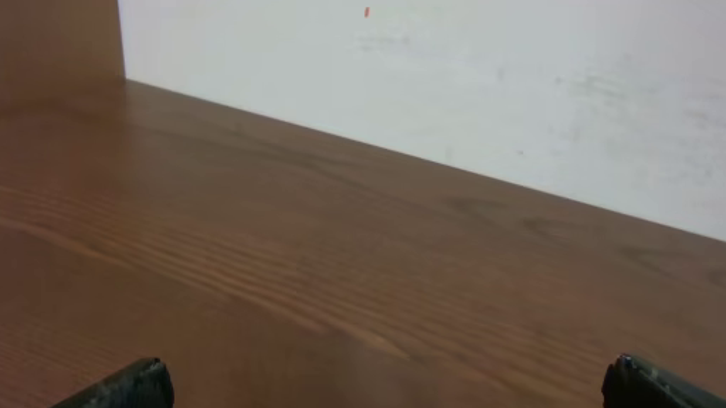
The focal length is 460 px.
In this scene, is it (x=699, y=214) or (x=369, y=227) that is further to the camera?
(x=699, y=214)

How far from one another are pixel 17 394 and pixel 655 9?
0.622 m

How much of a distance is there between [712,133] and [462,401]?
447mm

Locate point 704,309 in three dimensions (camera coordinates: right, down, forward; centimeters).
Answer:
(32.9, 10.2, 41.9)

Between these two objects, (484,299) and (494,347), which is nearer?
(494,347)

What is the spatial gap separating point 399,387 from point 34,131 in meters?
0.488

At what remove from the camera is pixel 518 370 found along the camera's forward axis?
322 millimetres

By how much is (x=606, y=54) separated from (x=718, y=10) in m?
0.110

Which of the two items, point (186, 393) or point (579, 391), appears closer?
point (186, 393)

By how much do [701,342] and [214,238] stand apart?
433 mm

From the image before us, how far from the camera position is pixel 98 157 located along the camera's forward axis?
494 mm

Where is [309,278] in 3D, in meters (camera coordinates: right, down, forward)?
(-0.043, 0.061, 0.379)

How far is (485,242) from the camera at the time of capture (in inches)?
18.23

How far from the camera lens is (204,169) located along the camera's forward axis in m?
0.508

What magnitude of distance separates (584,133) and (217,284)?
446mm

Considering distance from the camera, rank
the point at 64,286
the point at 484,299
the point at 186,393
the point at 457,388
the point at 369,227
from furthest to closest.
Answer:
1. the point at 369,227
2. the point at 484,299
3. the point at 64,286
4. the point at 457,388
5. the point at 186,393

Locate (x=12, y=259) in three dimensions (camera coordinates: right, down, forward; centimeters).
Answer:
(-25.5, 4.1, 34.8)

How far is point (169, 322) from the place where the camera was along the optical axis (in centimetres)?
31.7

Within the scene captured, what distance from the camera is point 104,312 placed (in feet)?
1.041

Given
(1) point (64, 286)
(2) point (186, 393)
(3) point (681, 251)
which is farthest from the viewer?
(3) point (681, 251)

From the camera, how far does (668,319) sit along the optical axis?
1.305 ft

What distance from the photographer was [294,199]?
1.584ft

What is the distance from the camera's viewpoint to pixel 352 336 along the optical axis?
1.079ft
